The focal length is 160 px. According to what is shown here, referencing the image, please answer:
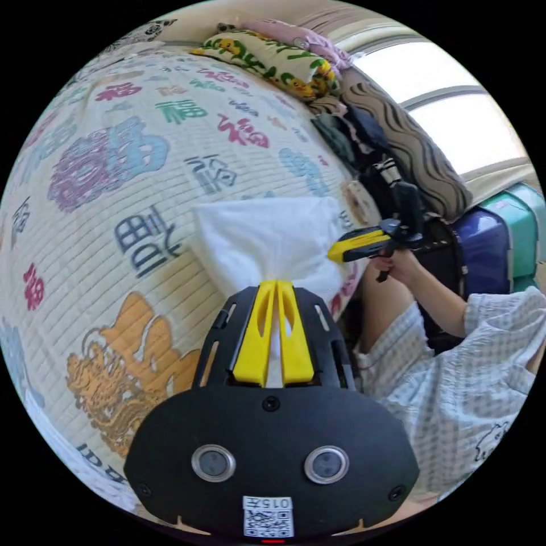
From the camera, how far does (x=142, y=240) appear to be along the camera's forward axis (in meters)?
0.129

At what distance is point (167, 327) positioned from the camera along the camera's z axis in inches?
5.24

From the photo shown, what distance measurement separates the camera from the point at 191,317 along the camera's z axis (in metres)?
0.149

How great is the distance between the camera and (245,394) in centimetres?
4.8

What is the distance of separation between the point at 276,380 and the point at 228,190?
273 mm

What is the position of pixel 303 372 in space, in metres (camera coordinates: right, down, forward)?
(0.013, 0.040, 0.061)

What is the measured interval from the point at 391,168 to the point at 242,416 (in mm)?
664

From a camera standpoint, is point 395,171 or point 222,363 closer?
point 222,363

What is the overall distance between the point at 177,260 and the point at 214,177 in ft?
0.429

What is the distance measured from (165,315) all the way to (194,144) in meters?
0.248

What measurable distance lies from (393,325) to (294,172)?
1.504ft

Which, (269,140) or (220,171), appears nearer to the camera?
(220,171)

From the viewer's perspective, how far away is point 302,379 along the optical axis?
0.059 metres

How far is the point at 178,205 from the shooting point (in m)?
0.157

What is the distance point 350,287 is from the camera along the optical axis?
0.358m

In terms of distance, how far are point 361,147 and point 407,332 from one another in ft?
2.570

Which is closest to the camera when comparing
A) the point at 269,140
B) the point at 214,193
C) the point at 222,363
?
the point at 222,363

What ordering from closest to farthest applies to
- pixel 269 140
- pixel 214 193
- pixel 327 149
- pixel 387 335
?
1. pixel 214 193
2. pixel 269 140
3. pixel 387 335
4. pixel 327 149

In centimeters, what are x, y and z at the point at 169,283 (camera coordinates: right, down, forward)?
(-10.6, 0.4, 14.2)

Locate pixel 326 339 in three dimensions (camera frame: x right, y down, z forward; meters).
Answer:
(0.026, 0.030, 0.075)

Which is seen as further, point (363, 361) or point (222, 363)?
point (363, 361)

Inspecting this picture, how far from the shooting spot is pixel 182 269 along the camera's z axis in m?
0.152

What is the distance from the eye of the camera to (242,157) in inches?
8.87
